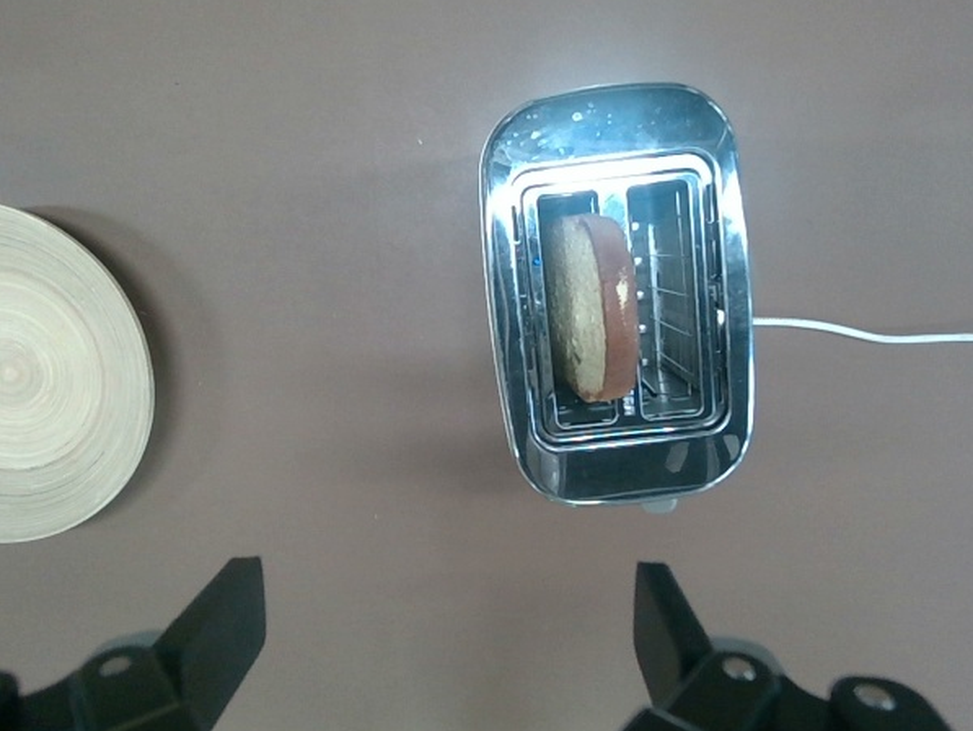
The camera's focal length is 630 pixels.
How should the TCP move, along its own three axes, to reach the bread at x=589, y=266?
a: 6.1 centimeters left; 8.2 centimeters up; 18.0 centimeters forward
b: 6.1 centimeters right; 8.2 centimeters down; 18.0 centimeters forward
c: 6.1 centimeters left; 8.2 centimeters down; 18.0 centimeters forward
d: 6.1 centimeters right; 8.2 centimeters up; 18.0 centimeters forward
d
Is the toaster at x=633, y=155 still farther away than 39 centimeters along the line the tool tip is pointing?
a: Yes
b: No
b
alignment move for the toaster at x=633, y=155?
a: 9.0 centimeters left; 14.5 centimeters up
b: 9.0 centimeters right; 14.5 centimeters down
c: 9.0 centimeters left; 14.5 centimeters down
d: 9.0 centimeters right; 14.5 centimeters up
d
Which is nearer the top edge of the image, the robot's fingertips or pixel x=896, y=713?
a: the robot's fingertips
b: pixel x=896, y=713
a
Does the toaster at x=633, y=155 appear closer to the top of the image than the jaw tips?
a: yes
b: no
a
